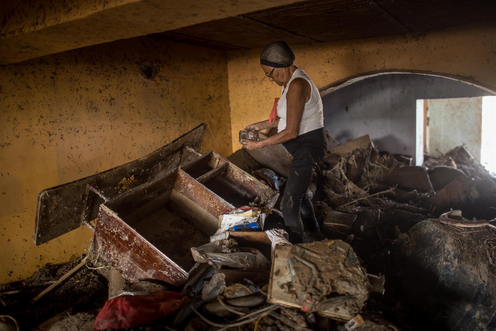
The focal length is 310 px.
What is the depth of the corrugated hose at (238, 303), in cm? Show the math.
Edges: (204, 308), (265, 298)
Actual size ≈ 35.8 cm
Apparent size = sqrt((265 - 204)^2 + (308 - 298)^2) = 62 px
Distance = focal length * actual size / apparent size = 310 * 35.8 / 62 = 179.0 cm
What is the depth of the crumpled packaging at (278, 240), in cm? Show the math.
Edges: (265, 231), (272, 258)
Actual size ≈ 20.8 cm
Apparent size = sqrt((272 - 265)^2 + (258 - 231)^2) = 28 px
Distance = focal length * actual size / apparent size = 310 * 20.8 / 28 = 230.3 cm
